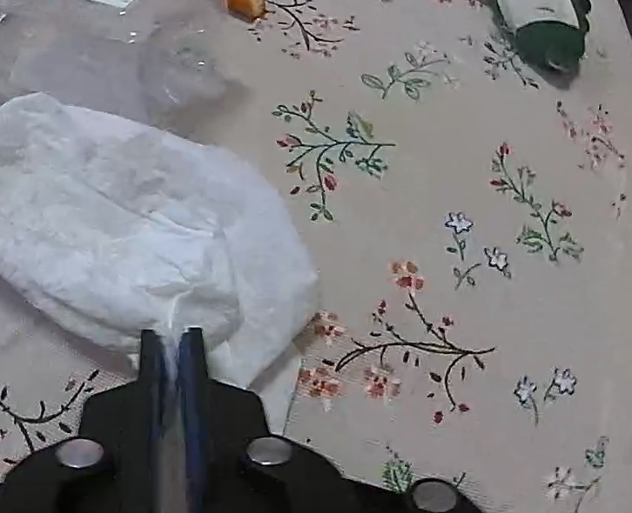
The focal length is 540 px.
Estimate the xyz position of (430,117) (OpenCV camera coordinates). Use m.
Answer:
(0.047, -0.053, 0.204)

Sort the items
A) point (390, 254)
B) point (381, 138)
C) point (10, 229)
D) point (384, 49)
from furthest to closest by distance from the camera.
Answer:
point (384, 49), point (381, 138), point (390, 254), point (10, 229)

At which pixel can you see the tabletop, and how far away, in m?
(472, 169), 0.195 m

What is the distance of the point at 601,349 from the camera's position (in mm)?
166

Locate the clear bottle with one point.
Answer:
(63, 3)

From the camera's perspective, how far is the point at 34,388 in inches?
5.26

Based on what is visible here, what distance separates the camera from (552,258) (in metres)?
0.180

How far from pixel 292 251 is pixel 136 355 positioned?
0.051m

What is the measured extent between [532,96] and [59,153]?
195 millimetres

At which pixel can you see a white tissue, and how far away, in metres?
(115, 221), 0.140 metres

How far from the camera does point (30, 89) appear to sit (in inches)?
6.30

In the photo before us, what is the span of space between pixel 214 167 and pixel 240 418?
0.079 m

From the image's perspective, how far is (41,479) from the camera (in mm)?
65

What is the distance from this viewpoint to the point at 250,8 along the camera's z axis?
0.710ft

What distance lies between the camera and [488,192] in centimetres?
19.0

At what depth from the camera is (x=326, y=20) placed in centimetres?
22.4

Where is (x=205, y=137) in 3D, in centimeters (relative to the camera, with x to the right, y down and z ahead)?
(-3.9, -4.2, 18.3)

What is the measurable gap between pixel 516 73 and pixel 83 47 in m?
0.185

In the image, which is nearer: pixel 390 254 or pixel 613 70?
pixel 390 254

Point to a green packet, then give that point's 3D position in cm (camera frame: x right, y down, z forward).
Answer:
(537,16), at (10.9, -10.4, 21.6)

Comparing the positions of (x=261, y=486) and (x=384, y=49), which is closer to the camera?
(x=261, y=486)
